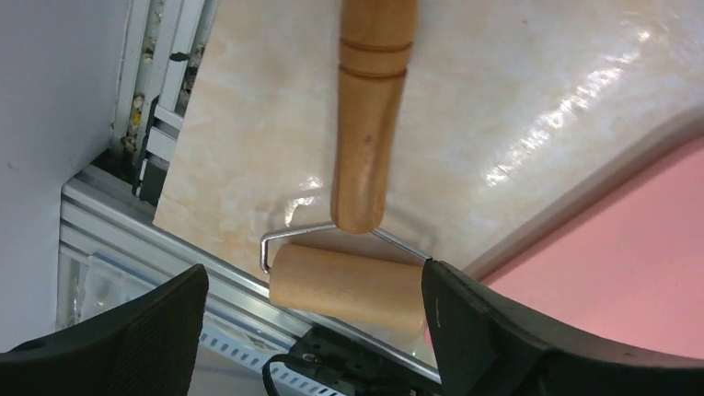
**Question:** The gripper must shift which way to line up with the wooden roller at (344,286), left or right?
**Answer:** Right

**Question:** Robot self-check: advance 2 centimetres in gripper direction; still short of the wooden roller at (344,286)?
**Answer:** Yes

